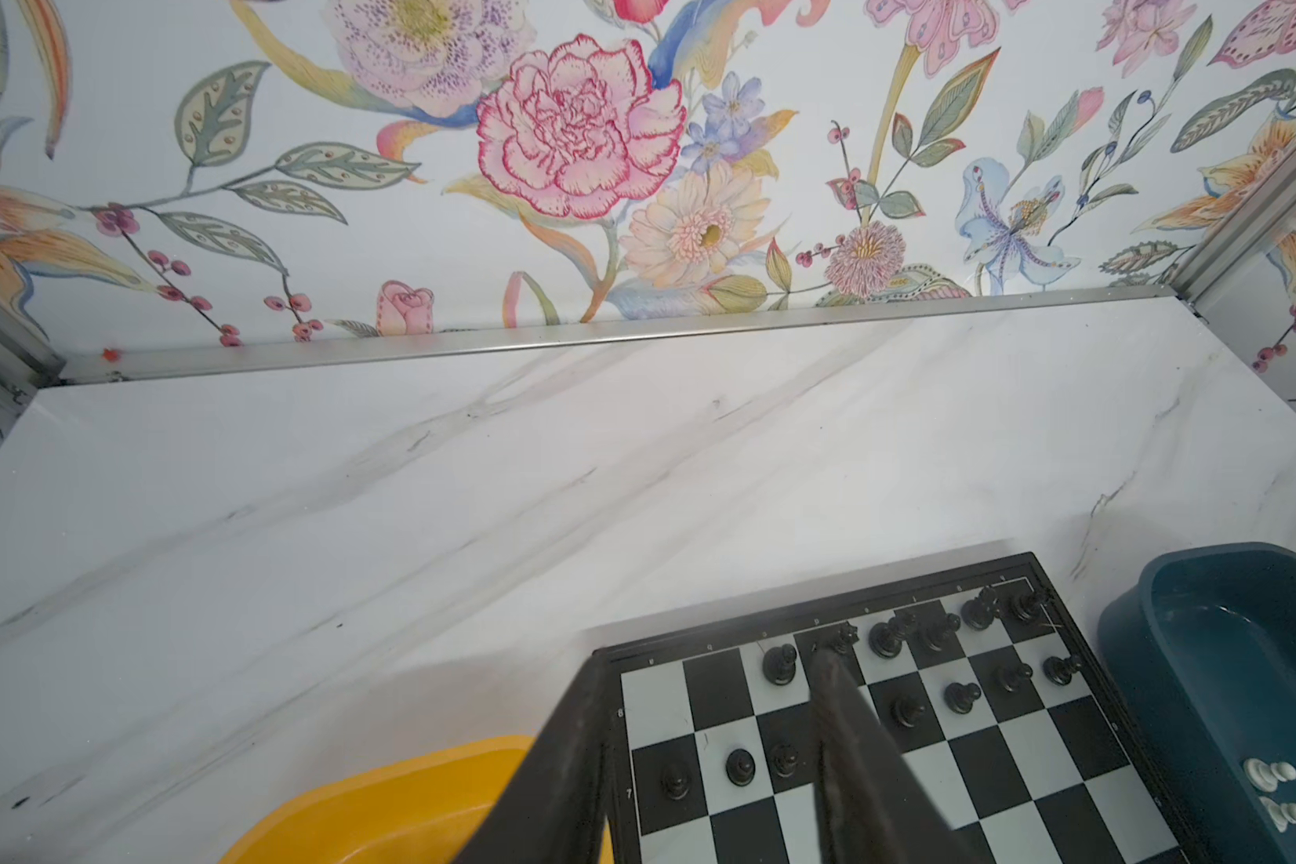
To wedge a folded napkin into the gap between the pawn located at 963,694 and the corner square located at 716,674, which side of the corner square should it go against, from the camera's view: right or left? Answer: Right
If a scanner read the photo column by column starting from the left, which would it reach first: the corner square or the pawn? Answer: The corner square
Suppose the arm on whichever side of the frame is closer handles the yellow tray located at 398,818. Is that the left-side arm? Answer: Yes
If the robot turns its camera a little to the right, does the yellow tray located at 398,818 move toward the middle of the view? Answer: No
